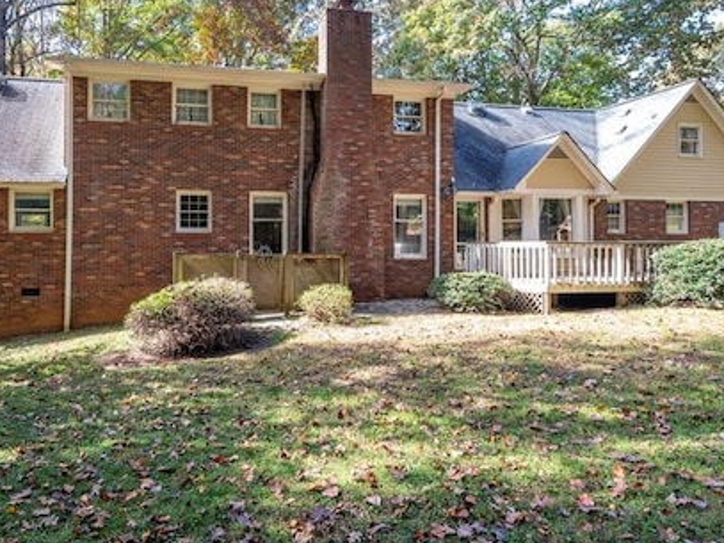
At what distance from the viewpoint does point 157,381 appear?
7605mm

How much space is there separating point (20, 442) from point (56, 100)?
13.2 meters

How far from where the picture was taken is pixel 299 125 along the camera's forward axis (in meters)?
15.0

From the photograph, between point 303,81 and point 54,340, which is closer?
point 54,340

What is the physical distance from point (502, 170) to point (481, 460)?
13418 mm

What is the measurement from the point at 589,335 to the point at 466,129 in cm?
1056

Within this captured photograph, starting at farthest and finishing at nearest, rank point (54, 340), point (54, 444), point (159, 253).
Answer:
point (159, 253), point (54, 340), point (54, 444)

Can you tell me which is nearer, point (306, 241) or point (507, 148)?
point (306, 241)

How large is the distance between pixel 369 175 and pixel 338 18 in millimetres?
4143

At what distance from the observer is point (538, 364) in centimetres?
773

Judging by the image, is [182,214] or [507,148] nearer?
[182,214]

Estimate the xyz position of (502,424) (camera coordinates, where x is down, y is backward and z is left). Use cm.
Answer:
(150, -558, -137)

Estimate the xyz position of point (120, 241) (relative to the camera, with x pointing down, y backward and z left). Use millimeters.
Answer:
(-743, -13635, 5953)

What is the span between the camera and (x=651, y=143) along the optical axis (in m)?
17.6

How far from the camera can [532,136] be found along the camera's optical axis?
18919 millimetres

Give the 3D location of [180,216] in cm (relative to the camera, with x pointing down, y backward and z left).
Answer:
(-140, -1411, 461)

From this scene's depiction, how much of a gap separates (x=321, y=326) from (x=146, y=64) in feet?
25.9

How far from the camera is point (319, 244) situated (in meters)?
14.4

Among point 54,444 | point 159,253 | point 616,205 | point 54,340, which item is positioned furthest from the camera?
point 616,205

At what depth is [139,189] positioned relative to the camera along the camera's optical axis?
45.2 feet

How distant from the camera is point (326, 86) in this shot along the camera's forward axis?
14.5 m

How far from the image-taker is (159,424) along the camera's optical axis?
19.5 ft

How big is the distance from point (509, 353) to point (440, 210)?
7956mm
